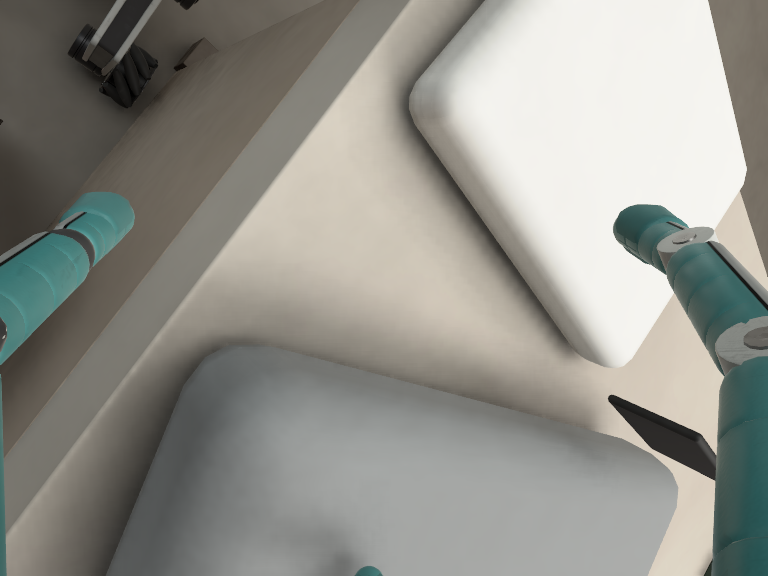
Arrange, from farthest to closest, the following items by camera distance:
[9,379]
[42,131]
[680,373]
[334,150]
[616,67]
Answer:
[42,131] > [680,373] > [9,379] > [616,67] > [334,150]

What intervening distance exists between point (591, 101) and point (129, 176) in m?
0.476

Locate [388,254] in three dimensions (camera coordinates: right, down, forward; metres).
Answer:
(0.003, -0.020, 0.299)

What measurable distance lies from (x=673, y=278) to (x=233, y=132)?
0.316m

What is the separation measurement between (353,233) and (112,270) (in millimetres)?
198

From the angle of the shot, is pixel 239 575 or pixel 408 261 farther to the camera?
pixel 408 261

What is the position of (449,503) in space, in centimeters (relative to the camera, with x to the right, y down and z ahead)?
(3.2, 10.4, 24.3)

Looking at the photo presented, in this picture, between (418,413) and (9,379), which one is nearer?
(418,413)

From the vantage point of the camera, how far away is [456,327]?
345 mm

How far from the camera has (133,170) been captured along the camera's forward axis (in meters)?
0.556

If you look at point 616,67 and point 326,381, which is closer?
point 326,381

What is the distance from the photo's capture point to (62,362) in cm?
31.5

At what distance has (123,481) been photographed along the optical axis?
244mm

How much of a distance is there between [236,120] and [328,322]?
0.184m

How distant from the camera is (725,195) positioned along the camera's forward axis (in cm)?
40.9

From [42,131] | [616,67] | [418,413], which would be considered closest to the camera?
[418,413]

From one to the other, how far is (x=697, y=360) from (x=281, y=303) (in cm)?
51.8

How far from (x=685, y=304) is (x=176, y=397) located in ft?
0.737

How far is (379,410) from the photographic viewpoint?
224 mm

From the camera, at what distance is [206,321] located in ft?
0.813

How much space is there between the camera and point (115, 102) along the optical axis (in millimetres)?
882

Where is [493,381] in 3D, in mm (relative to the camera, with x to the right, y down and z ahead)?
(83, 71, 381)

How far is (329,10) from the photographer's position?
1.226 ft
